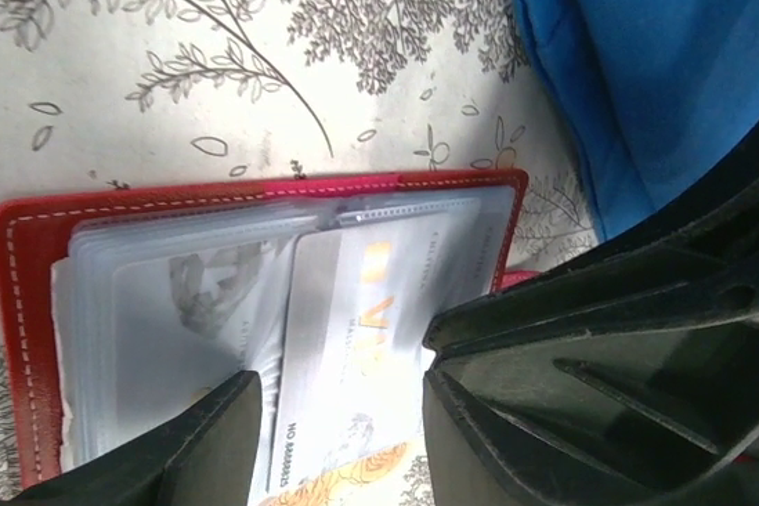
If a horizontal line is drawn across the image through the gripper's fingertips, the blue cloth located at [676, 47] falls above it.
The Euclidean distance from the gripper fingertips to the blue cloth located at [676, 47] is 0.133 m.
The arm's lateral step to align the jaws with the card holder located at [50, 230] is 0.056 m to the left.
